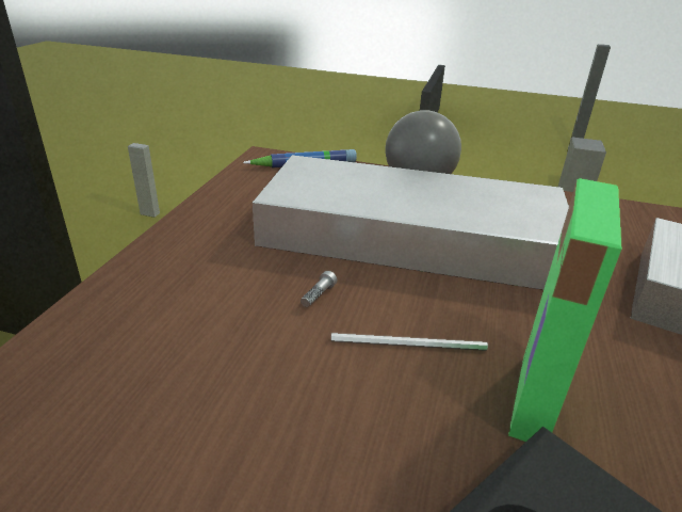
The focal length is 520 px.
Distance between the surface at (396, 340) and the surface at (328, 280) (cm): 5.5 cm
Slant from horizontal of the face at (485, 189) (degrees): 0 degrees
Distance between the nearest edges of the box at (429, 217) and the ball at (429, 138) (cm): 1.8 cm
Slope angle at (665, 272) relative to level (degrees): 0 degrees
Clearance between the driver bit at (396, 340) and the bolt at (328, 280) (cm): 2.3 cm
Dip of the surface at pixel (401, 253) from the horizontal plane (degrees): 90 degrees
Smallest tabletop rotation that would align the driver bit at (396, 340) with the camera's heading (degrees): 89 degrees
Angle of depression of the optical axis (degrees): 32 degrees
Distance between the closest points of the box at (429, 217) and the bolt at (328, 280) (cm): 2.5 cm
